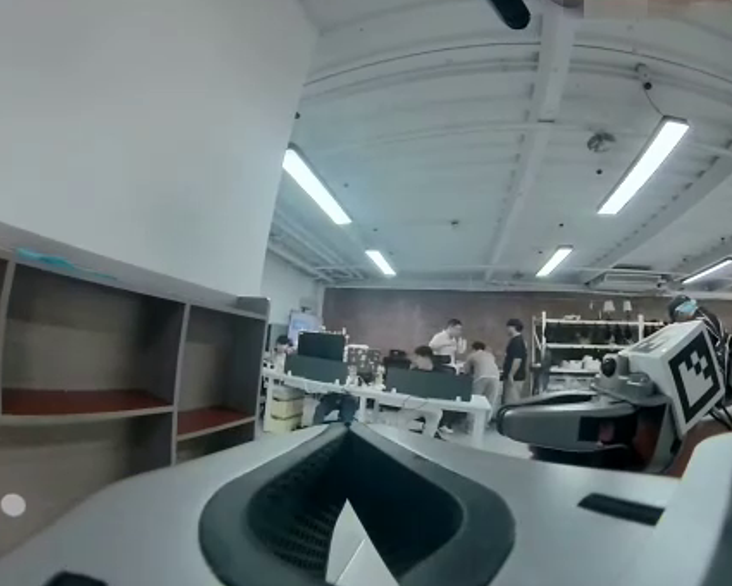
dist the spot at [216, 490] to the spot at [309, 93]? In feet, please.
~7.7 ft
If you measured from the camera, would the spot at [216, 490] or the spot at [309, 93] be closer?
the spot at [216, 490]
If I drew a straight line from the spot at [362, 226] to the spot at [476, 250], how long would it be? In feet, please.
~6.1 ft
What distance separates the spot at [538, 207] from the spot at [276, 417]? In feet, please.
~12.8 ft
